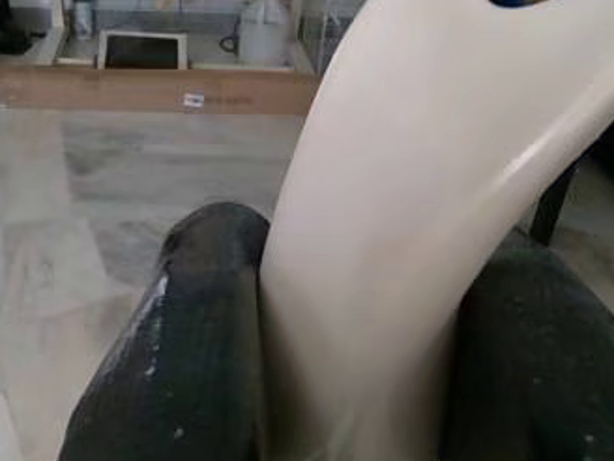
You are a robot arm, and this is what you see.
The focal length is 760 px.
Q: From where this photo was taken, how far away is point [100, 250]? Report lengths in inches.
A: 52.5 inches
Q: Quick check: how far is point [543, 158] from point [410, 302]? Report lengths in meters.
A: 0.016 meters
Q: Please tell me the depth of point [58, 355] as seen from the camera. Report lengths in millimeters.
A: 1094 millimeters
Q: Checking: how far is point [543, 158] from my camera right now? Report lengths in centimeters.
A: 6.3 centimeters
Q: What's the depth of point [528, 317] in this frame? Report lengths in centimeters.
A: 6.7 centimeters
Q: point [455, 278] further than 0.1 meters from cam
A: No
